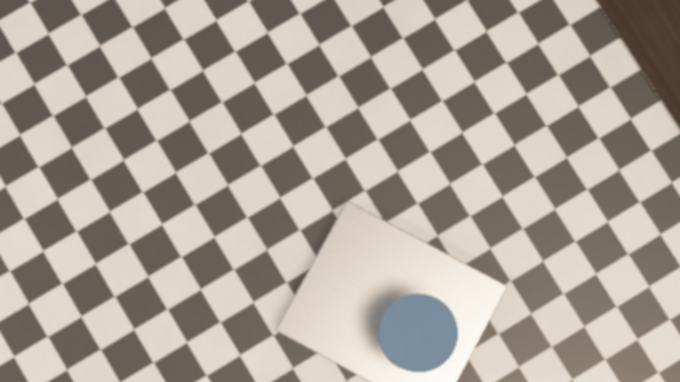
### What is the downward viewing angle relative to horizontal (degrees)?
80 deg.

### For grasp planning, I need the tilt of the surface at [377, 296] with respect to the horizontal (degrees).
0 deg.

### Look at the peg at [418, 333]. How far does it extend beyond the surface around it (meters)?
0.03 m.

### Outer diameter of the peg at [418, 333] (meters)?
0.03 m.

